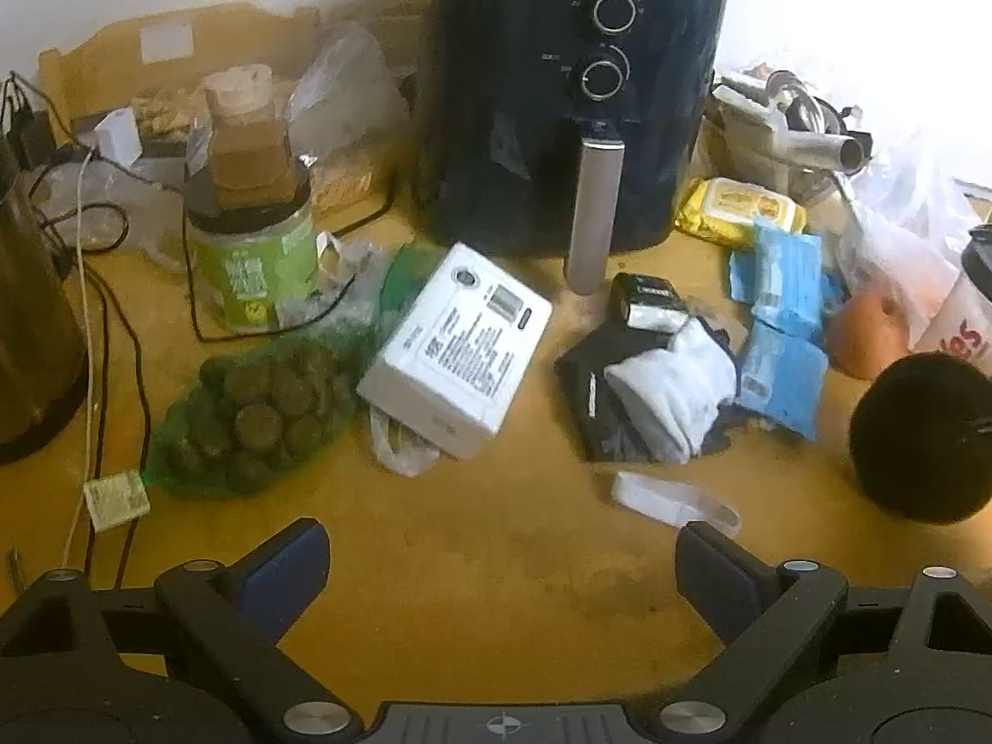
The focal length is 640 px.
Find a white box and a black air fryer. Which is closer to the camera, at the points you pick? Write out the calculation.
White box: at (456, 348), depth ~ 38.9 cm
Black air fryer: at (568, 104), depth ~ 42.8 cm
Comparison: 38.9 < 42.8
Closer to the camera: white box
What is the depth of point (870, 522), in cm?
40.0
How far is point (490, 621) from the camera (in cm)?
33.9
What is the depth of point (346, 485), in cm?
38.8
